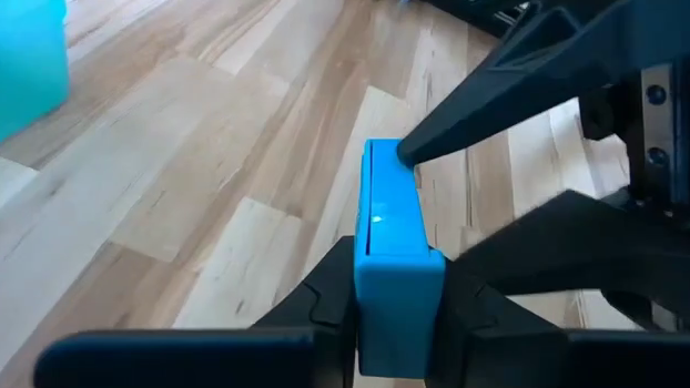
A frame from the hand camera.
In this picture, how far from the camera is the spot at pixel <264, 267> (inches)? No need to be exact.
7
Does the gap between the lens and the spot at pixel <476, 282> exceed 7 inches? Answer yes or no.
No
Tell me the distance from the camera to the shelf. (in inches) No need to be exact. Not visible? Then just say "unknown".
unknown
